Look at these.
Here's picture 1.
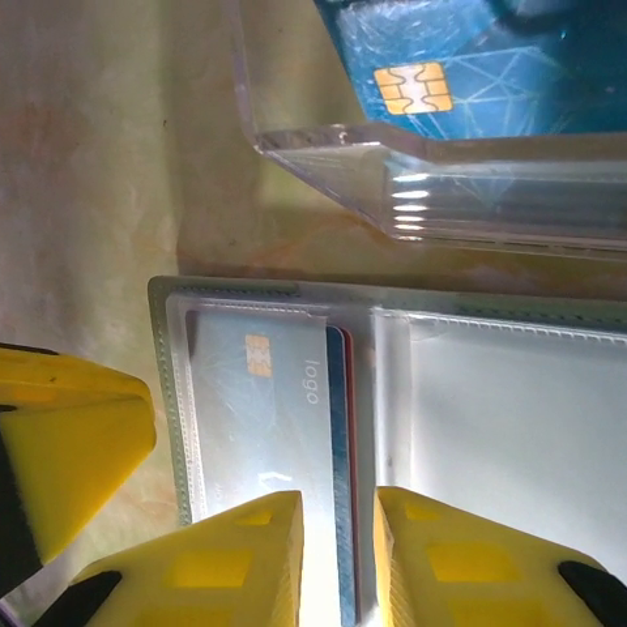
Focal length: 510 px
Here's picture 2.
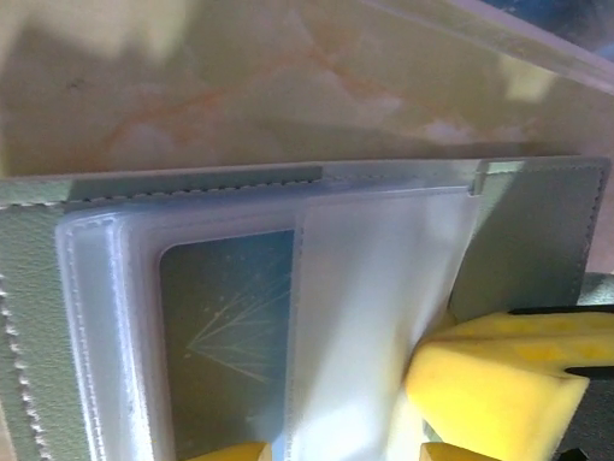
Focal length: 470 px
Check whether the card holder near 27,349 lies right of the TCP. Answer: no
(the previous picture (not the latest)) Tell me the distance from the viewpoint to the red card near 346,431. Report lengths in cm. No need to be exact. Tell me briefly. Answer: Roughly 12 cm.
